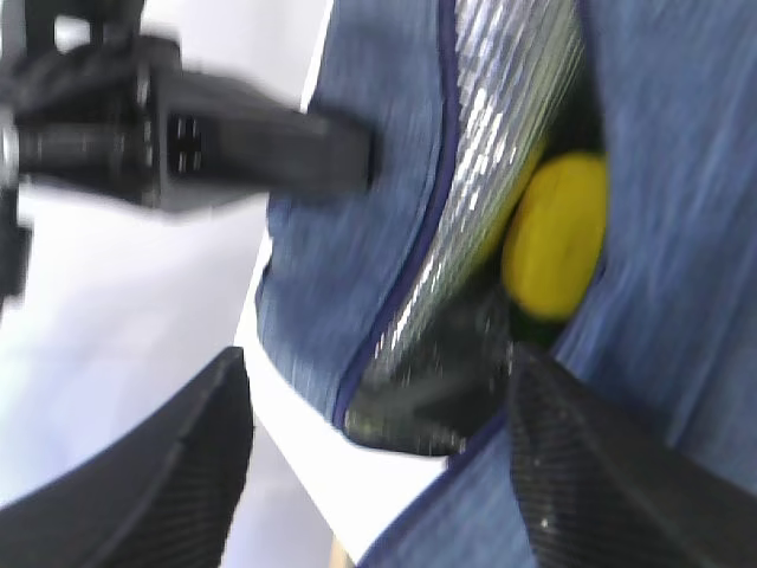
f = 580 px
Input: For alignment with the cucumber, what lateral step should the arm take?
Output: 30 mm right
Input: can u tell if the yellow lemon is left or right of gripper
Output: right
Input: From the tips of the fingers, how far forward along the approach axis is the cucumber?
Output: 98 mm
